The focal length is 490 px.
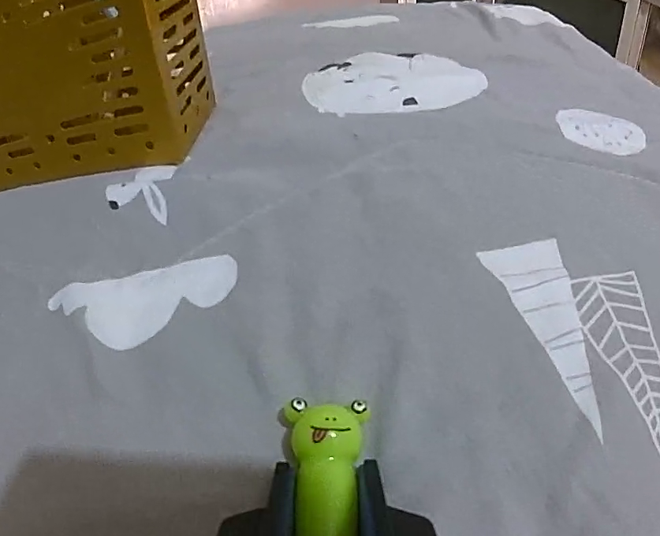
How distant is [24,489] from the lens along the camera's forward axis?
0.383 ft

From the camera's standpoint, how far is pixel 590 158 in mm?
221

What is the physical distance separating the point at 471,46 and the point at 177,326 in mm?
300

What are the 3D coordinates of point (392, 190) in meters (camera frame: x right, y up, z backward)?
(0.026, 0.033, -0.204)

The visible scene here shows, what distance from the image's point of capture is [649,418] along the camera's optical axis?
12.1 centimetres

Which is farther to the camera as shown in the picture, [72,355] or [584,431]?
[72,355]

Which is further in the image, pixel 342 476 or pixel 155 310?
pixel 155 310

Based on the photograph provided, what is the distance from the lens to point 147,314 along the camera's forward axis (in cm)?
16.4

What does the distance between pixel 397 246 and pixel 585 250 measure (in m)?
0.08

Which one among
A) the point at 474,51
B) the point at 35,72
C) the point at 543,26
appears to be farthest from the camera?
the point at 543,26

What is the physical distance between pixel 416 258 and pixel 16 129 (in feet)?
0.72

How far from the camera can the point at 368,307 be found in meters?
0.16

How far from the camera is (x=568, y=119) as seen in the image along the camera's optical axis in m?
0.25

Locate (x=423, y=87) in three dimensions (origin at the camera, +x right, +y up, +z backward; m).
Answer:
(0.055, 0.111, -0.277)

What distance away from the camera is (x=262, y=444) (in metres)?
0.13

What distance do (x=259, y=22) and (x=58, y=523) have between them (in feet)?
1.33

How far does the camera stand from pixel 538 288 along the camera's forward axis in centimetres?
16.0

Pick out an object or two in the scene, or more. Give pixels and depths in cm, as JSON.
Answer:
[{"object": "yellow slotted utensil caddy", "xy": [61, 76], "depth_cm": 20.1}, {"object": "green frog-headed utensil handle", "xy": [326, 526], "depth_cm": 9.8}]
